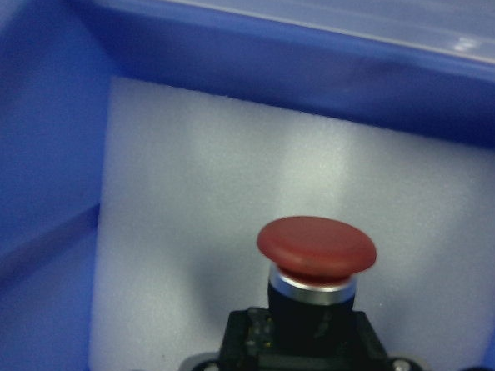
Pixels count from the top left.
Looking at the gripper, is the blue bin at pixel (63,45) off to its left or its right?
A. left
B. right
A. left
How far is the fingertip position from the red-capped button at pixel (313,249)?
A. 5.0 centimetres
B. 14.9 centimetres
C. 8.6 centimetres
A. 5.0 centimetres
